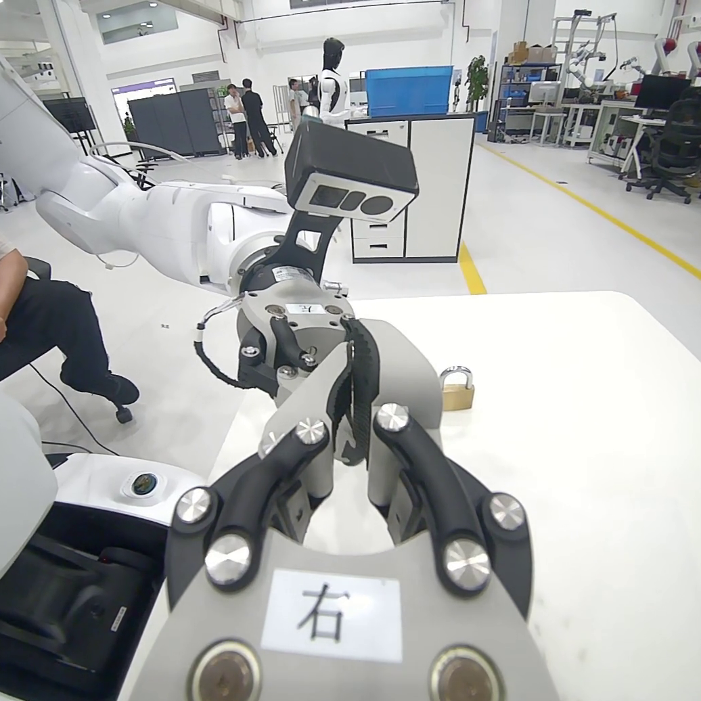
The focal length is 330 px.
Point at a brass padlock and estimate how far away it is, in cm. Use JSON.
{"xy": [456, 395], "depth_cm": 36.1}
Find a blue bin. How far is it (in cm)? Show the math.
Location: (404, 90)
Endpoints: (367, 93), (449, 89)
Apparent span = sqrt((449 - 367)**2 + (93 - 89)**2) = 82 px
Physical span ~ 48.5 cm
Depth = focal length * physical span / apparent span = 330 * 48.5 / 82 = 195.2 cm
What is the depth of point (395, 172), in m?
0.17
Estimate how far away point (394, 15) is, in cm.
504.5
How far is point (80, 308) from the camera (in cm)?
107.6
